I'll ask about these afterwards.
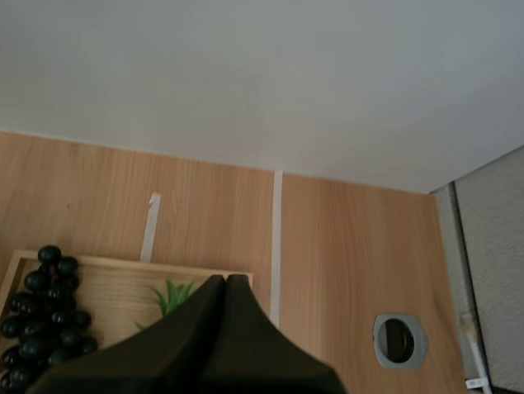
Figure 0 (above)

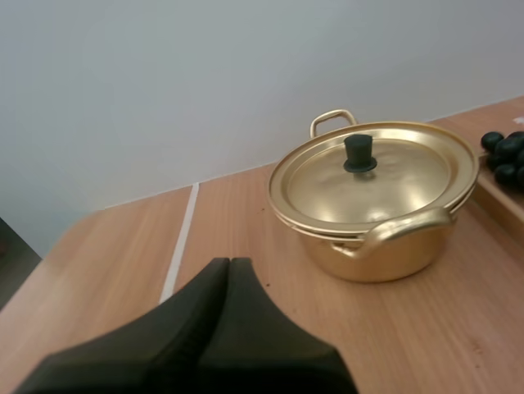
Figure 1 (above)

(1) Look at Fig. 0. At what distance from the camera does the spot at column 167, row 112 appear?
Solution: 41.8 cm
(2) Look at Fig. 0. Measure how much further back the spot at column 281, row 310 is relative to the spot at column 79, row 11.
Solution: 15.5 cm
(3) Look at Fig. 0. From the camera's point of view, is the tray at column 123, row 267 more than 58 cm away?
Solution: No
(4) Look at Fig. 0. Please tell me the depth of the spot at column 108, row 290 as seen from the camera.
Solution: 40.4 cm
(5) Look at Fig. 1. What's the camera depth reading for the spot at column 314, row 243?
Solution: 24.8 cm
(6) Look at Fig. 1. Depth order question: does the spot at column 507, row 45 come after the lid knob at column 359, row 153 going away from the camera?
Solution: Yes
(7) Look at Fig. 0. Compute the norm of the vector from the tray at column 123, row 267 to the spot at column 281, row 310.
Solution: 22.3 cm
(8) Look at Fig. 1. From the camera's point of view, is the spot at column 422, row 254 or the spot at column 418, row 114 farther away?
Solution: The spot at column 418, row 114
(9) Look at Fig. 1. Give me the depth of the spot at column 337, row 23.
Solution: 39.5 cm
